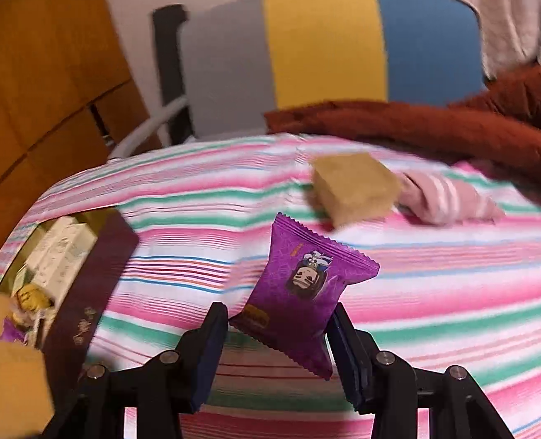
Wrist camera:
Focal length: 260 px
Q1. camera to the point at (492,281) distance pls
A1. about 6.1 inches

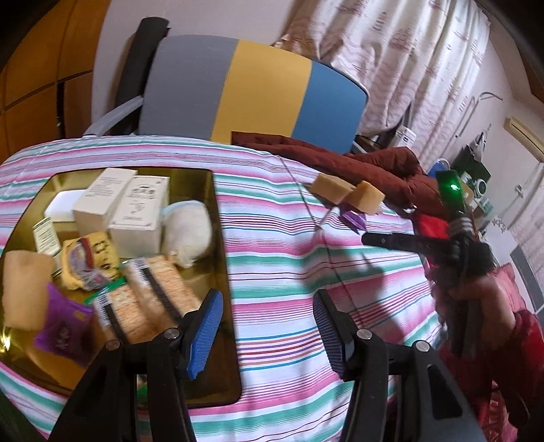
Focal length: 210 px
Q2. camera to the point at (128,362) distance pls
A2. about 2.2 inches

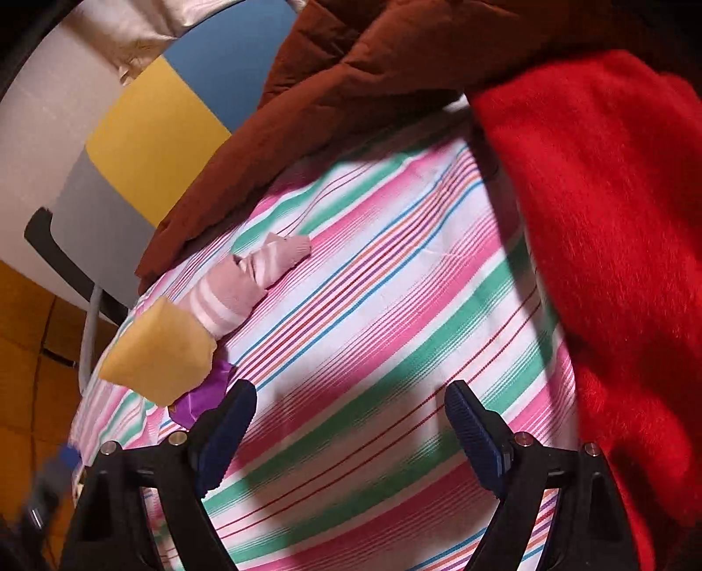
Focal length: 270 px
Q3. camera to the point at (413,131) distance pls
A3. about 8.4 inches

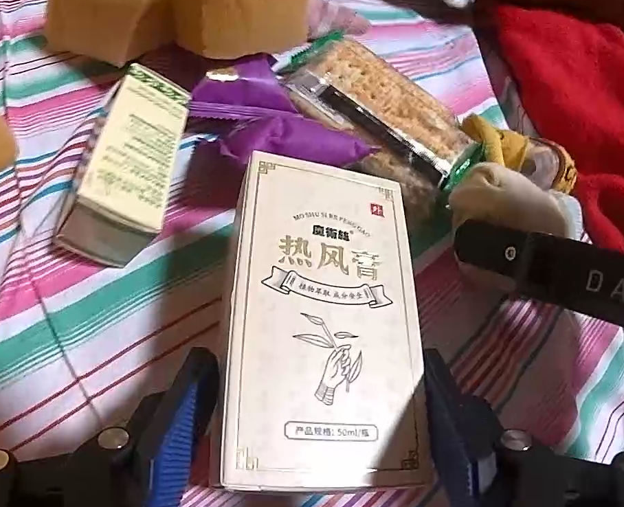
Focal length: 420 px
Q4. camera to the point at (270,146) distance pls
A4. about 6.1 inches

